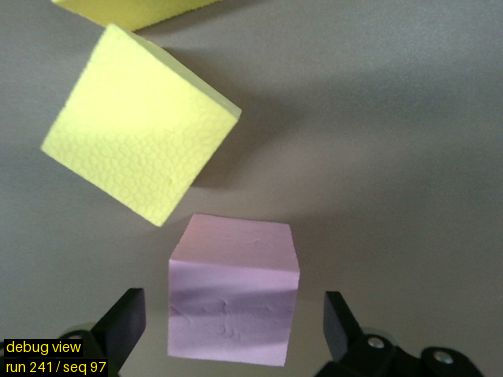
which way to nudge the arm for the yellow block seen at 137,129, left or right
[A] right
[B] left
B
